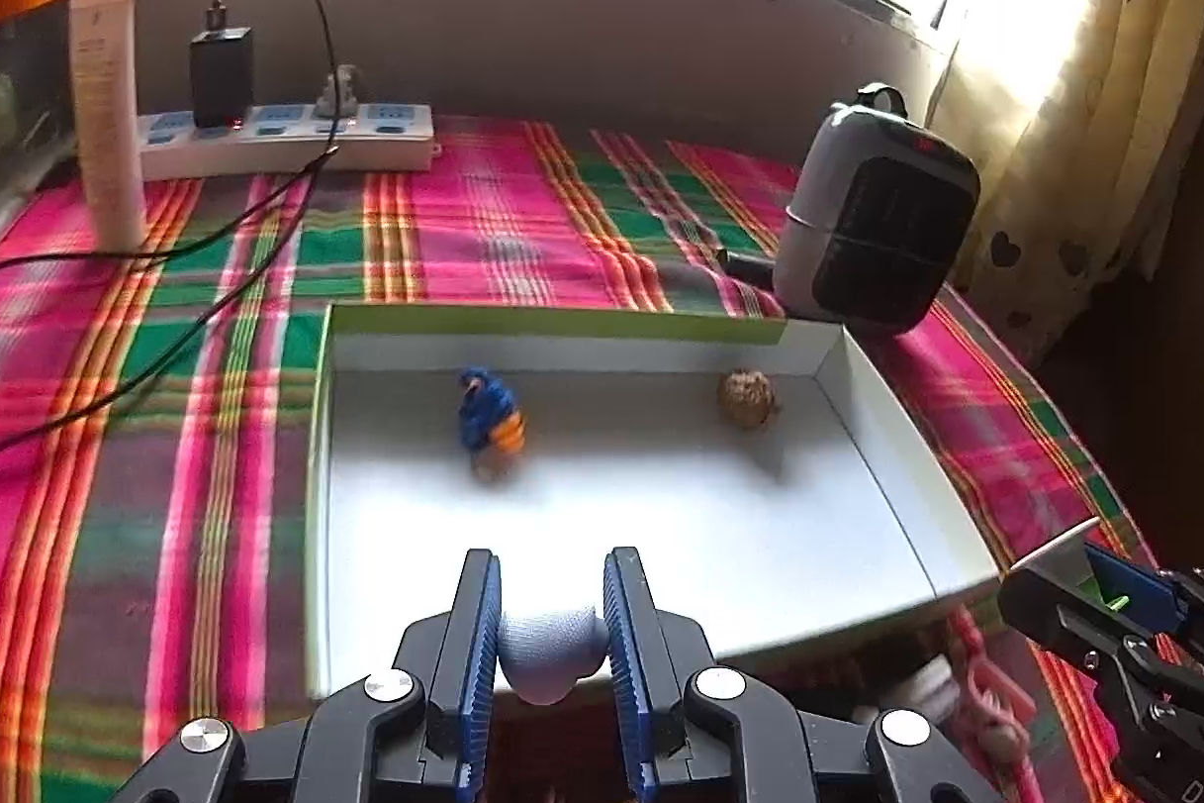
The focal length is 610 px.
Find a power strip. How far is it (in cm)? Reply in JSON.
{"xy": [282, 139], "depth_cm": 34.0}
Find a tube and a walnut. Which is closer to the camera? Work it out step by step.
Tube: at (105, 120), depth ≈ 21.8 cm
Walnut: at (748, 396), depth ≈ 24.6 cm
Comparison: 21.8 < 24.6
Closer: tube
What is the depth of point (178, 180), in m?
0.333
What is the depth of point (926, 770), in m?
0.053
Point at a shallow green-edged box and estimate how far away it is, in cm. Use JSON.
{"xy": [895, 460], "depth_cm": 24.3}
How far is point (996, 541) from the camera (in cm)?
24.5
